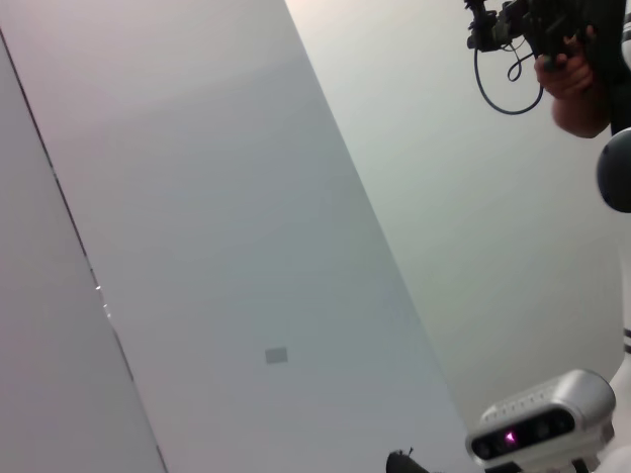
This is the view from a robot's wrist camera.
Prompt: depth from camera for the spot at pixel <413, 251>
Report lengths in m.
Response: The spot at pixel <413, 251> sits about 1.381 metres away.

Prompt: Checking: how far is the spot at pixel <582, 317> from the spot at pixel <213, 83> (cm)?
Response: I'd say 98.1 centimetres.

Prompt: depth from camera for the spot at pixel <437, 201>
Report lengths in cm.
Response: Around 138.1 centimetres.

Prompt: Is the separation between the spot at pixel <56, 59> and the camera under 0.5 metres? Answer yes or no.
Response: No

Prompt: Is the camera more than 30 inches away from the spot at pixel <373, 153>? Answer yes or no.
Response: Yes

